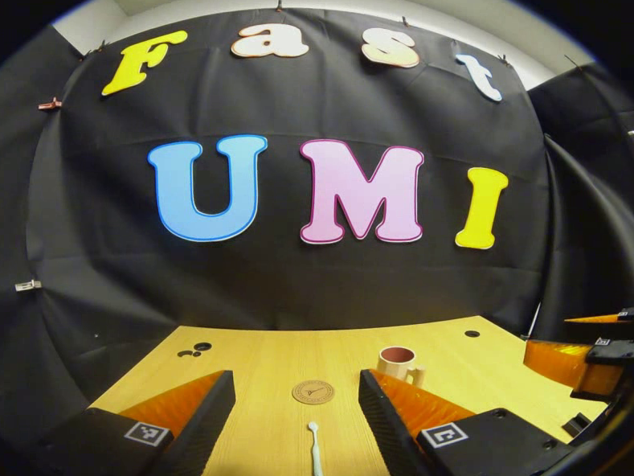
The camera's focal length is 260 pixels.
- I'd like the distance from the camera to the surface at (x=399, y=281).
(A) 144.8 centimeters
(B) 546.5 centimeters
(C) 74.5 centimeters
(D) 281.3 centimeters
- (C) 74.5 centimeters
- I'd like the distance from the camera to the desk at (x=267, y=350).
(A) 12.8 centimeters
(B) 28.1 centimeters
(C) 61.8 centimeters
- (C) 61.8 centimeters
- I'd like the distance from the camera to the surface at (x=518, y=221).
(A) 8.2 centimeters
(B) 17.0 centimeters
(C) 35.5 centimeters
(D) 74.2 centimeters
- (D) 74.2 centimeters
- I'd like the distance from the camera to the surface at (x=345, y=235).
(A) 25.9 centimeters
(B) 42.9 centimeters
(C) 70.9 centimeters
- (C) 70.9 centimeters
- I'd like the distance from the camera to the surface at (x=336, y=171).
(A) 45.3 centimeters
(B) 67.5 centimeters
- (B) 67.5 centimeters
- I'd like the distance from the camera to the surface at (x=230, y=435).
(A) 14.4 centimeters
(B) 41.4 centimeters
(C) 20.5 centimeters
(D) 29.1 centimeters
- (D) 29.1 centimeters
